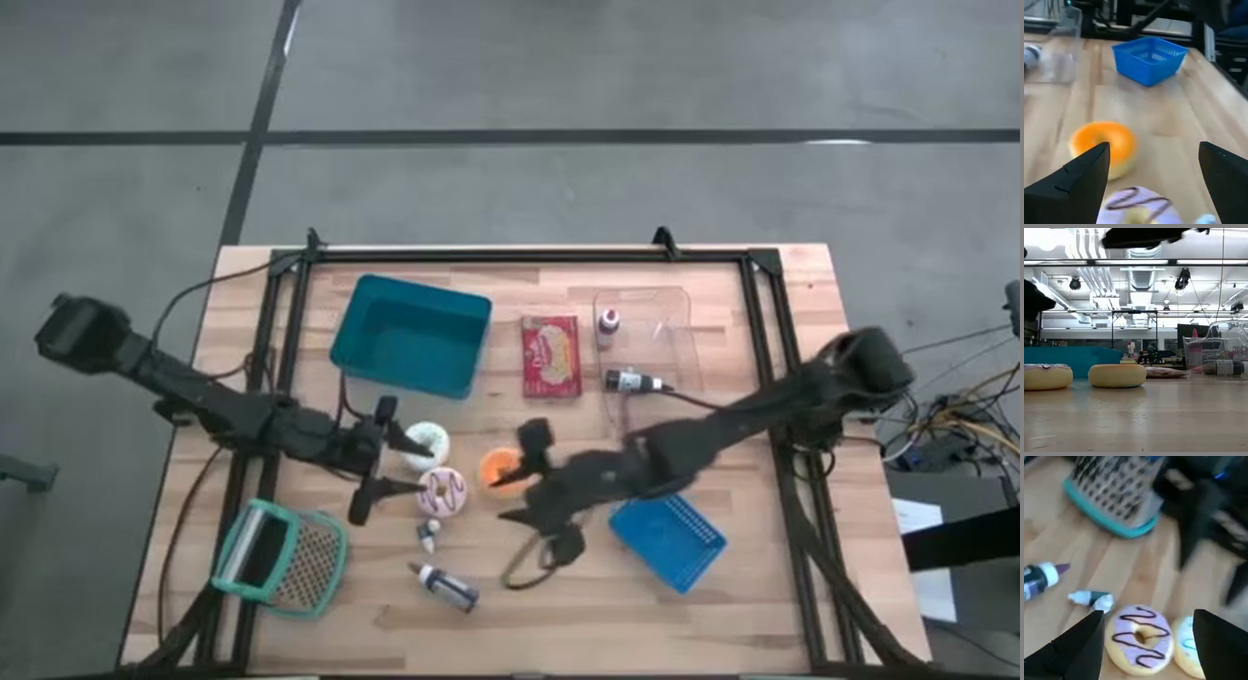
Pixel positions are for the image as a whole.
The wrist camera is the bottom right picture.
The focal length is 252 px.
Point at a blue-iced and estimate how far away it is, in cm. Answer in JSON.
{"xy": [1186, 646], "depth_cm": 29.3}
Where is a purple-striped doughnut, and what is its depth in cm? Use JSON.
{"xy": [1140, 639], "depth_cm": 28.6}
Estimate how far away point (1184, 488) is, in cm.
23.8
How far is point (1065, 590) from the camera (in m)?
0.304
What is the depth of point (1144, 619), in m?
0.291
